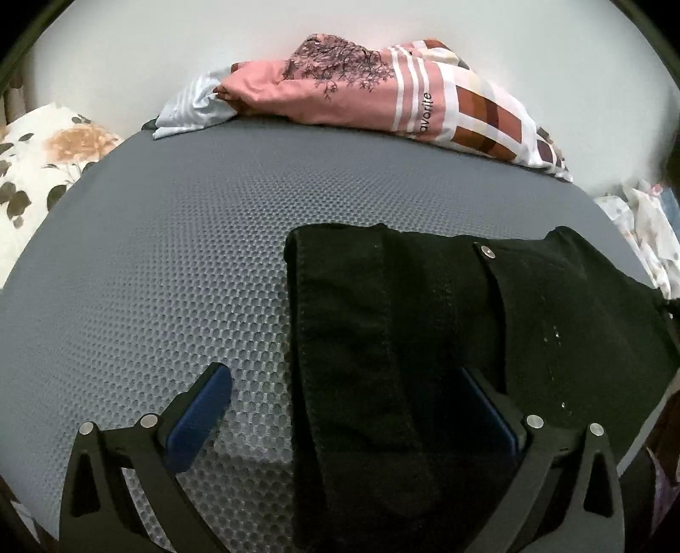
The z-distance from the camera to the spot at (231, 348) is 0.122 m.
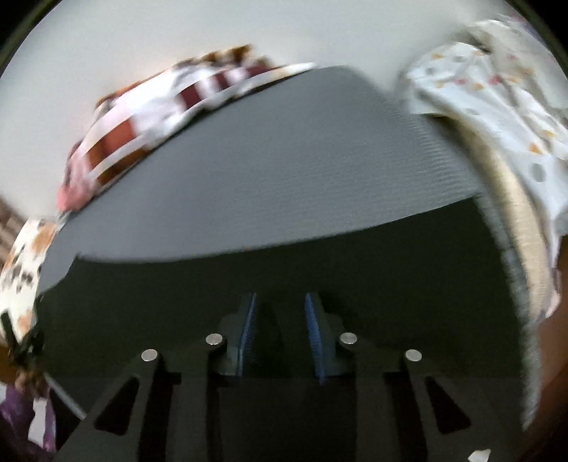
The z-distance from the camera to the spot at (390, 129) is 0.180 m.
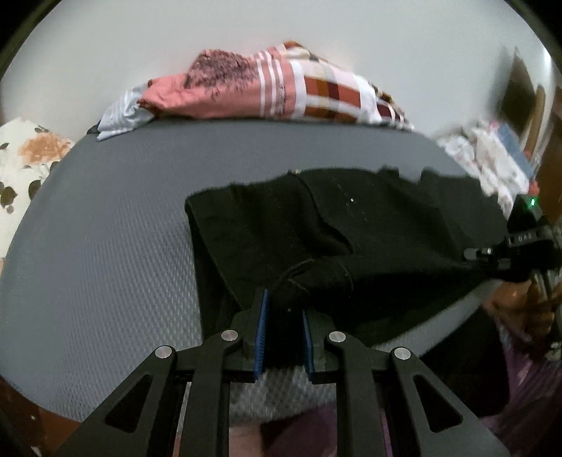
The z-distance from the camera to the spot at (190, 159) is 0.289 m.
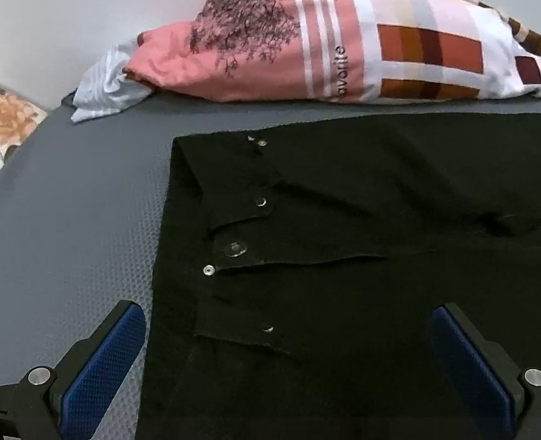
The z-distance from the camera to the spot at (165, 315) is 0.232 m.
